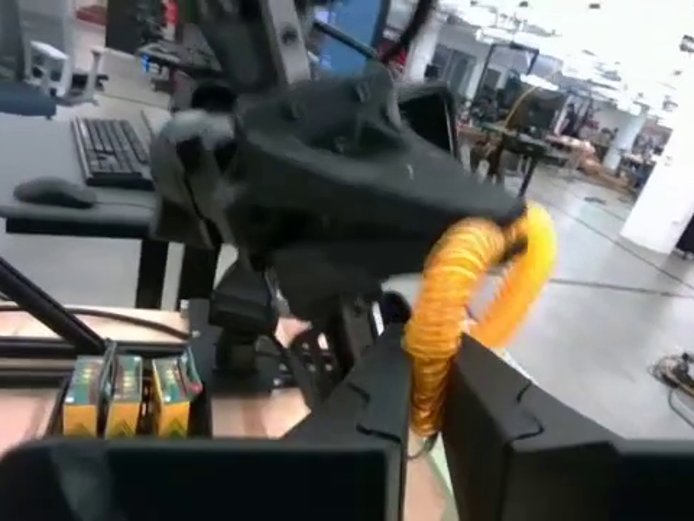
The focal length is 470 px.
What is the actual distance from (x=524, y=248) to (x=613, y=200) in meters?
6.749

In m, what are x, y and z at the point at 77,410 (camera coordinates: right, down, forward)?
(-0.255, 0.142, 0.461)

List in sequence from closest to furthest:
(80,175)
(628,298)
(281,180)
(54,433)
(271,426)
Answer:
(281,180)
(54,433)
(271,426)
(80,175)
(628,298)

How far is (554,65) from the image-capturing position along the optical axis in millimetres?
5511

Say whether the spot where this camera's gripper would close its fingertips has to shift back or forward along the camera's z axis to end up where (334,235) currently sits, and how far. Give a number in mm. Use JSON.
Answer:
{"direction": "forward", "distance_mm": 42}

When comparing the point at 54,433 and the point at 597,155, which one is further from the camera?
the point at 597,155

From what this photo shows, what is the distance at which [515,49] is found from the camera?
5.436 m

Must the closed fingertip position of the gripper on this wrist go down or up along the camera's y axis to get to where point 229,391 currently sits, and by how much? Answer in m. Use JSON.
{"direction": "down", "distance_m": 0.161}

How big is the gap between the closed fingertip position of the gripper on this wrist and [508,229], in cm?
3.3

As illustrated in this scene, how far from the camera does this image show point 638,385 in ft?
9.074

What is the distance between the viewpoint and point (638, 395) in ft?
8.726

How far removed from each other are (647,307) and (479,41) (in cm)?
349.3

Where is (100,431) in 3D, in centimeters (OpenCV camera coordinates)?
(-24.5, 17.1, 48.1)

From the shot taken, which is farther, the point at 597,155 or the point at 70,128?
the point at 597,155

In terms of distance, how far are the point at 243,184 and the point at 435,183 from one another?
0.235 ft

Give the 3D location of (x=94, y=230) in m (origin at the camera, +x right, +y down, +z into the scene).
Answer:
(-0.462, -0.055, 0.893)

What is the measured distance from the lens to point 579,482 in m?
0.041

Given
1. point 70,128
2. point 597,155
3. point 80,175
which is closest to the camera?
point 80,175

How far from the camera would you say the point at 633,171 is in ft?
18.756

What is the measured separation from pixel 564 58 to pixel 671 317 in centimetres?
336.4

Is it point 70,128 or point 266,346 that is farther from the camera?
point 70,128

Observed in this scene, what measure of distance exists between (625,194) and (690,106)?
1.215m

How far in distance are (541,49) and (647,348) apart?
12.607 feet

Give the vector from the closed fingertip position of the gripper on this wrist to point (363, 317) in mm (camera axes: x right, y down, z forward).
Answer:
(-10, 6, 94)

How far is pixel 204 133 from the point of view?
0.198m

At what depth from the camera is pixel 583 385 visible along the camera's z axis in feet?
8.571

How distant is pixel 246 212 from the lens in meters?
0.171
